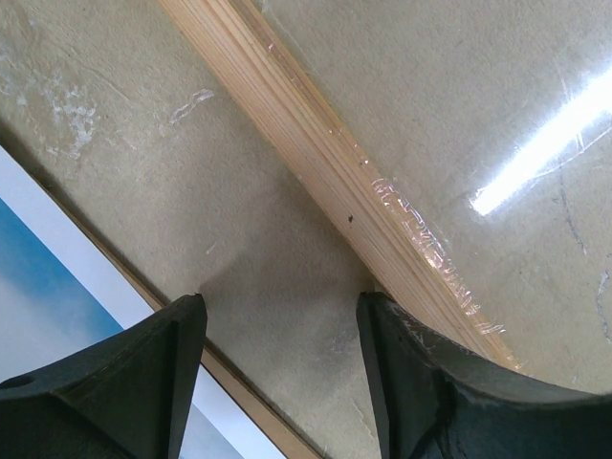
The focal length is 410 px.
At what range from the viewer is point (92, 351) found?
0.090 m

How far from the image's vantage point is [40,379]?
7.2 cm

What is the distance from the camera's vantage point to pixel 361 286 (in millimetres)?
149

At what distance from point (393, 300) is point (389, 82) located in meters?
0.073

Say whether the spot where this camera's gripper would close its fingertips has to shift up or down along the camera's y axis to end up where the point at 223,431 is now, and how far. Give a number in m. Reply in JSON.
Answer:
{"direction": "down", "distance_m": 0.056}

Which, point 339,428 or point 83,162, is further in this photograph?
point 339,428

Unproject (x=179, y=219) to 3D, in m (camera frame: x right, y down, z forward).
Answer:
(-0.044, -0.003, 0.143)

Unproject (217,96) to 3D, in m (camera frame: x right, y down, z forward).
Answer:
(-0.028, -0.043, 0.132)

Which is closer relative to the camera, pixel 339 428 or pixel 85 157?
pixel 85 157

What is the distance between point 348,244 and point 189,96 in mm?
72

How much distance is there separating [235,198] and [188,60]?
0.046m

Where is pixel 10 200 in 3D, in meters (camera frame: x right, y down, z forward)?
(-0.102, -0.010, 0.141)

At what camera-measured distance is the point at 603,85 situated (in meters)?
0.128

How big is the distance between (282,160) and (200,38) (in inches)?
1.75

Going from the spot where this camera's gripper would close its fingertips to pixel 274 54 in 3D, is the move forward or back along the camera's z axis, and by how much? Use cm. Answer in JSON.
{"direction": "back", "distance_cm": 2.3}

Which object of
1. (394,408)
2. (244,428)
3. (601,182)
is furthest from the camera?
(244,428)

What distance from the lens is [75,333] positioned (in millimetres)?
156

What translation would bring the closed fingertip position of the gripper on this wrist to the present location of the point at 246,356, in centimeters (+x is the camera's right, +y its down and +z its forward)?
(-1.5, 2.3, 1.1)

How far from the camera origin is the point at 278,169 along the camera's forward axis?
13.8 centimetres

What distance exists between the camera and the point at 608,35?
12.4 centimetres

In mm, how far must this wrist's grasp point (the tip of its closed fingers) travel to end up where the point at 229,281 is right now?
21

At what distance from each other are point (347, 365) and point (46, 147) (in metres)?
0.133

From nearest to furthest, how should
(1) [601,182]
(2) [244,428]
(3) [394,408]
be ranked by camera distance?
(3) [394,408], (1) [601,182], (2) [244,428]

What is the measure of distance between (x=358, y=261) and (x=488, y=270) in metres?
0.047

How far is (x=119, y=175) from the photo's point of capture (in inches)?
5.49

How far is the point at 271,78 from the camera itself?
12.6cm

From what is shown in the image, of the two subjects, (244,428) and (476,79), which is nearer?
(476,79)
